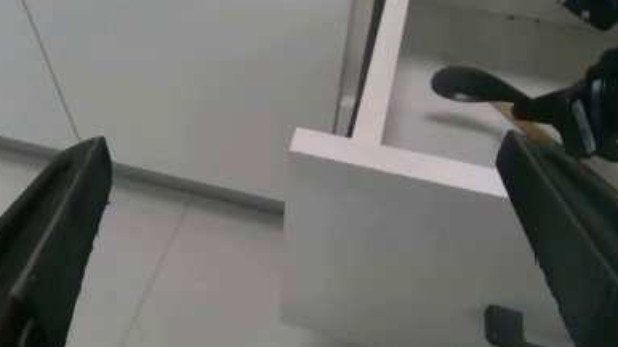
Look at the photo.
Input: please estimate depth for the spot at column 135, row 295
(A) 17.2 cm (B) 163.5 cm (C) 77.1 cm (D) 36.4 cm
Output: (C) 77.1 cm
Input: Estimate the distance that separates the spot at column 165, row 146 and the spoon seen at column 473, row 85.
(A) 44.0 cm (B) 85.4 cm
Output: (A) 44.0 cm
Input: How far away does the spoon seen at column 473, row 85 sit from the point where this was shot?
(A) 24.8 cm (B) 51.2 cm
Output: (B) 51.2 cm
Input: Which is at a greater distance from the camera, the spot at column 553, row 330 or the spot at column 303, row 64?
(A) the spot at column 553, row 330 (B) the spot at column 303, row 64
Output: (B) the spot at column 303, row 64
